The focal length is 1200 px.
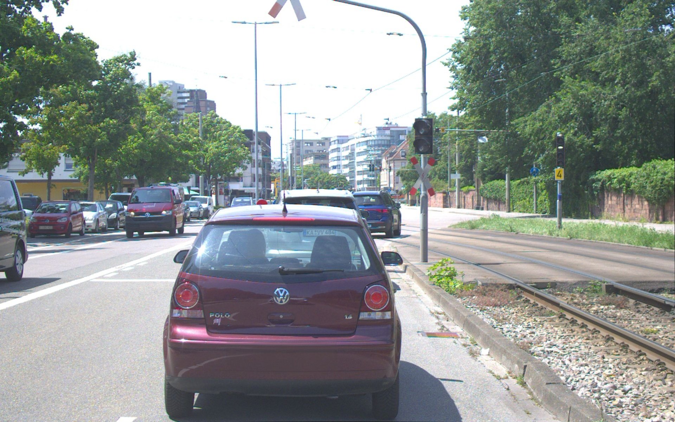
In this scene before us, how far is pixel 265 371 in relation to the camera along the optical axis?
7528mm

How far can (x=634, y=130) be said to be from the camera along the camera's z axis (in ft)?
202

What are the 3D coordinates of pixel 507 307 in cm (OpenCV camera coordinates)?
(239, 139, 1672)

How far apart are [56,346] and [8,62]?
38.5 metres

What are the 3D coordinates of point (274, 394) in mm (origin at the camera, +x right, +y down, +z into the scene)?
(-379, 1168, 7546)

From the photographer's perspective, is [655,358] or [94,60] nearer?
[655,358]

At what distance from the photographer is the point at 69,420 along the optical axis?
8.26 metres

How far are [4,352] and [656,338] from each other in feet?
22.7

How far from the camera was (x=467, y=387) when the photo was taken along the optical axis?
9915 millimetres

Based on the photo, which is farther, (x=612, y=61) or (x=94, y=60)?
(x=612, y=61)

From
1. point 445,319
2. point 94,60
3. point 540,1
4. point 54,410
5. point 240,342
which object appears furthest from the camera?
point 540,1

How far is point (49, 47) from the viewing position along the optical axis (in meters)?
46.0

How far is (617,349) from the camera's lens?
1225 centimetres

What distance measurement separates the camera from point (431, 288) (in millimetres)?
20184

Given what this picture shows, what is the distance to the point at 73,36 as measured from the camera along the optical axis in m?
47.2

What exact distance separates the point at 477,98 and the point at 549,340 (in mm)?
59762

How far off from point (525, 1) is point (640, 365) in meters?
56.4

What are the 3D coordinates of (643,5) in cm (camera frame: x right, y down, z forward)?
(1563, -1013, 6115)

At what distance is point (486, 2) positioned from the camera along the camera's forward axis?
218ft

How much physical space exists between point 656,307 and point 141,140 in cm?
6263

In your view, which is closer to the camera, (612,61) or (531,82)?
(612,61)

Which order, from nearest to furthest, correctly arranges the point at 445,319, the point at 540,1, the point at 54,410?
the point at 54,410 → the point at 445,319 → the point at 540,1

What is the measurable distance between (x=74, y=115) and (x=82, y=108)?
1.98 ft
